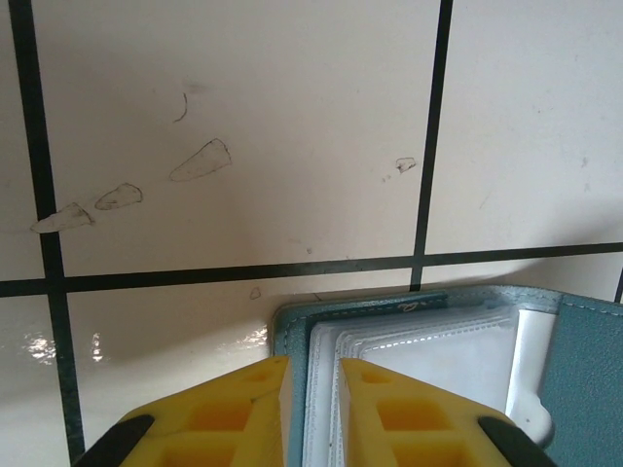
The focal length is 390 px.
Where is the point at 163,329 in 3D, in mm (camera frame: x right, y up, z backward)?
(-39, -25, -102)

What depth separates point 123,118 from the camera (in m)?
0.09

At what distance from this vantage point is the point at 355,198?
0.361 ft

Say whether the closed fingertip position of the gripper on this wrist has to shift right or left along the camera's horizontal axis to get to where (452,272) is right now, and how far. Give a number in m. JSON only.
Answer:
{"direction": "right", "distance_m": 0.046}

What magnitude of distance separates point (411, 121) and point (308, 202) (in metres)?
0.04

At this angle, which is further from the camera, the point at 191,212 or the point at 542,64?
the point at 542,64

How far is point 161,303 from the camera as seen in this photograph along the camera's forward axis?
100mm

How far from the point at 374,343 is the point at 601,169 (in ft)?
0.35

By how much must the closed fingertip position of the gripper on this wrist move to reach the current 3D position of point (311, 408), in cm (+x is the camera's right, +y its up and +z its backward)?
(-0.1, -1.6, -1.9)

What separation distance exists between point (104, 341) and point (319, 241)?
6.2 cm

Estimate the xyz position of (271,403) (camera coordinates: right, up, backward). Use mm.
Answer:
(-7, -30, -68)

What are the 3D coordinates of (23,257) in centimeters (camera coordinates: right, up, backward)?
(-6.5, -0.5, -8.7)

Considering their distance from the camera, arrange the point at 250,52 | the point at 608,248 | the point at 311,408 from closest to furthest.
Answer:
the point at 250,52 < the point at 311,408 < the point at 608,248

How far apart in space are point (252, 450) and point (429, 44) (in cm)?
10.6

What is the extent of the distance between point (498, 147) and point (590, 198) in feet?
0.16

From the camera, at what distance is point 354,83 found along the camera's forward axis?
4.00 inches

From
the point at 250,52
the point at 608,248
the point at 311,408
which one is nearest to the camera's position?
the point at 250,52

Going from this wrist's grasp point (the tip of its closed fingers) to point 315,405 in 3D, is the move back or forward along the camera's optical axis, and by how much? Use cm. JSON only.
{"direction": "forward", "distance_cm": 1.9}

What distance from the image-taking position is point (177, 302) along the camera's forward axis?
0.331 feet

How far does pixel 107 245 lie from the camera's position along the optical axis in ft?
0.30

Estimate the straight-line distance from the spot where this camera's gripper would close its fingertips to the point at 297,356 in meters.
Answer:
0.02

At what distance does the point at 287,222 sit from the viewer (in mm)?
105

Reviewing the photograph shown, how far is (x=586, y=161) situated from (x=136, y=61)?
0.477 feet

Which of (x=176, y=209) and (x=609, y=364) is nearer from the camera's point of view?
(x=176, y=209)

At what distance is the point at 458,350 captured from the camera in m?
0.12

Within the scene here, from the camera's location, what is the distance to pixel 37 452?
9.9cm

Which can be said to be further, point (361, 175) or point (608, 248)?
point (608, 248)
